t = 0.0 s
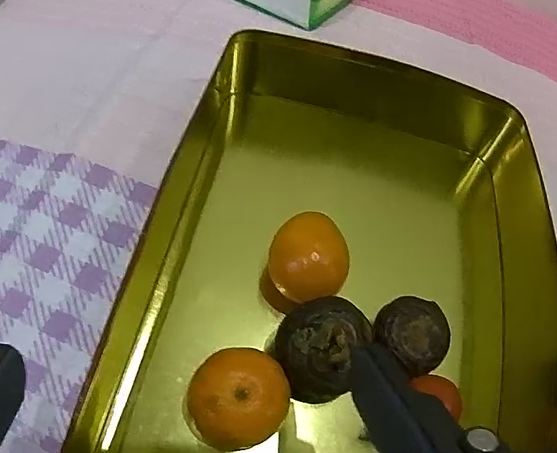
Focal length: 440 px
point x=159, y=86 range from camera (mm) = 256
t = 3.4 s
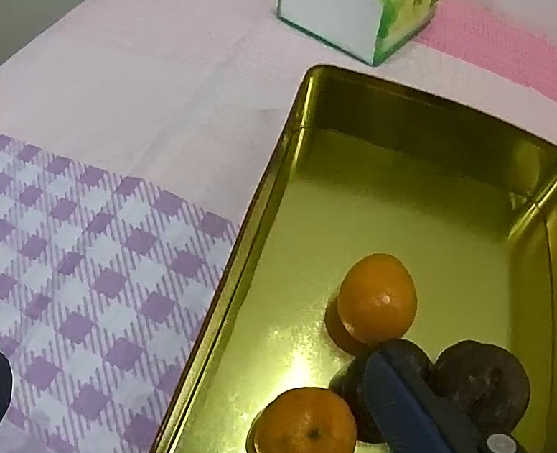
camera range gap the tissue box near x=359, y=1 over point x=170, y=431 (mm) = 156
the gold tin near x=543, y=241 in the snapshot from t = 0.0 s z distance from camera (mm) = 185
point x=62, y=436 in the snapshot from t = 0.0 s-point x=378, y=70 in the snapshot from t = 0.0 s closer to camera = point x=62, y=436 in the snapshot from t = 0.0 s
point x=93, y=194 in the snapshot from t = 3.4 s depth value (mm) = 220
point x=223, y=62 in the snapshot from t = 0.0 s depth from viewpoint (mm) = 206
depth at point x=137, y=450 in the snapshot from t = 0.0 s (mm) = 151
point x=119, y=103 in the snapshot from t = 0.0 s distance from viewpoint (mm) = 245
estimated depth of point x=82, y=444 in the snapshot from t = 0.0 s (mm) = 123
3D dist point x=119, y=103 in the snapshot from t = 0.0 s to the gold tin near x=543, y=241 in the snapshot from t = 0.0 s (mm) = 244
